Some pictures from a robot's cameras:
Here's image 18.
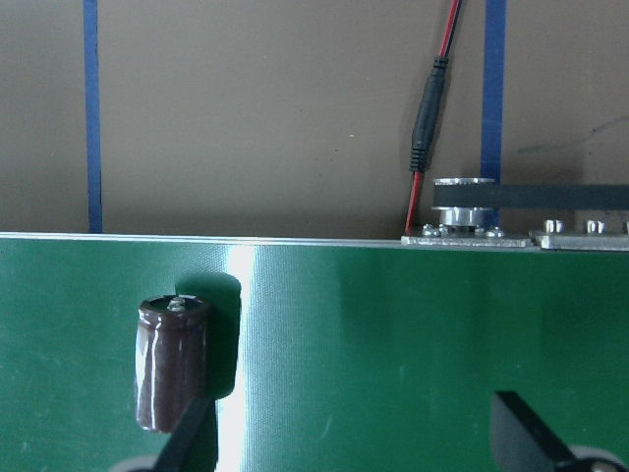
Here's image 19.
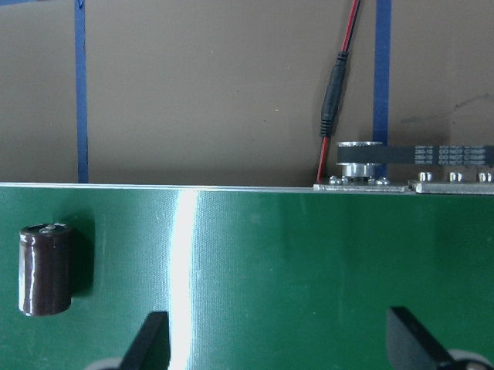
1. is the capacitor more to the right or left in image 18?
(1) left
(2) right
(1)
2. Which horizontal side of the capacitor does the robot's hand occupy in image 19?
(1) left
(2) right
(2)
